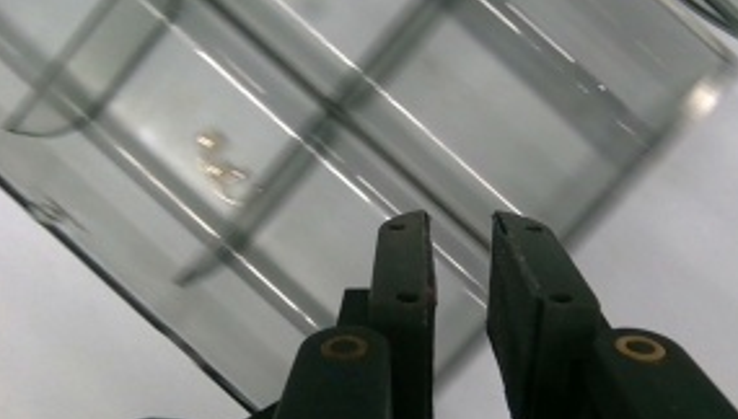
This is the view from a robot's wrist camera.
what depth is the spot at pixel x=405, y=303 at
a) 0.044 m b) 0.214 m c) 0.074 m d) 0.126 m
c
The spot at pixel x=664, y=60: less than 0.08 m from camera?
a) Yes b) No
b
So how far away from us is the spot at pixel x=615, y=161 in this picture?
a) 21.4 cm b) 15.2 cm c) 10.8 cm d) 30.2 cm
b
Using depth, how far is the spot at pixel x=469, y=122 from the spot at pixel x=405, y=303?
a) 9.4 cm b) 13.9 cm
a
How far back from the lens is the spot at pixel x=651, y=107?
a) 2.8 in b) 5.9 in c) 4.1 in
b
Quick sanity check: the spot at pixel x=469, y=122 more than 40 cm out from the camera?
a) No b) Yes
a
